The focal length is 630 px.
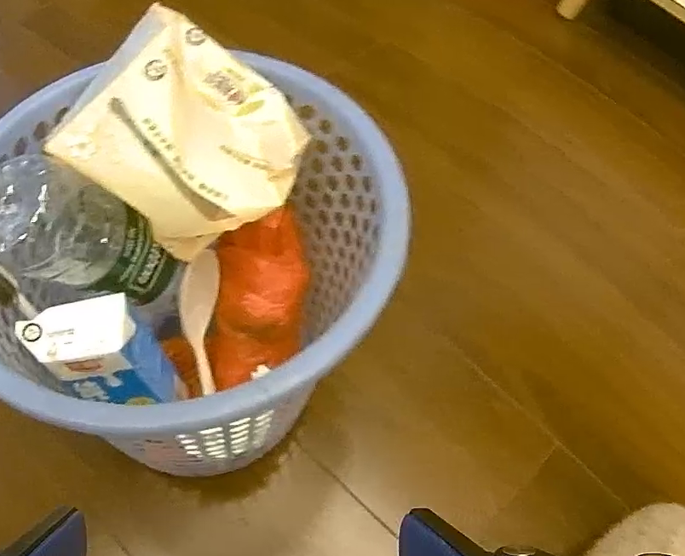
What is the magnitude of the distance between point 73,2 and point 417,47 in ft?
1.508

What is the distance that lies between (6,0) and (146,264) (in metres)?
0.679

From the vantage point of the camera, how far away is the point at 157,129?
308 mm

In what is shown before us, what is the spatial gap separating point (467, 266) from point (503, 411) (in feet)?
0.438

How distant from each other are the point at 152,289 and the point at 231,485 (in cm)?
14.9

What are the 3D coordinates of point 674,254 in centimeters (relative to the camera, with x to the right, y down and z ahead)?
(33.8, -3.4, 59.1)

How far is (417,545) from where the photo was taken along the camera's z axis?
0.112 m

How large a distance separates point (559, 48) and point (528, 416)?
1.704 ft

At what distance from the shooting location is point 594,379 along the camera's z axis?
499 millimetres

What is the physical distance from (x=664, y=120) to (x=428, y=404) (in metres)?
0.517

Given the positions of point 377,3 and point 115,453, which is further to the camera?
point 377,3

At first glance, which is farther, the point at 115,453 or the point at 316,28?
the point at 316,28

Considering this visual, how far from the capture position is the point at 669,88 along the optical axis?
2.507 ft

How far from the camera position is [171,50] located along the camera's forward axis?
309mm

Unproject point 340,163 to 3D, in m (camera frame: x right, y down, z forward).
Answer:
(0.000, -0.065, 0.359)

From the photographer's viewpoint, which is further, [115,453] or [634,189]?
[634,189]

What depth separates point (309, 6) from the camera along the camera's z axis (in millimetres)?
760

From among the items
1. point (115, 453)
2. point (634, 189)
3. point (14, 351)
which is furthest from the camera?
point (634, 189)

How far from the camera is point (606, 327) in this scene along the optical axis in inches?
20.81

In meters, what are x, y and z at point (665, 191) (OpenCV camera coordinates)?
(0.359, -0.104, 0.643)

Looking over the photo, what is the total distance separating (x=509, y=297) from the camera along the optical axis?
53.4cm

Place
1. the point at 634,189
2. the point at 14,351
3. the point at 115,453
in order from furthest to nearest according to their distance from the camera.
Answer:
the point at 634,189
the point at 115,453
the point at 14,351

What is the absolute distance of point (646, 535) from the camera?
37.4 centimetres
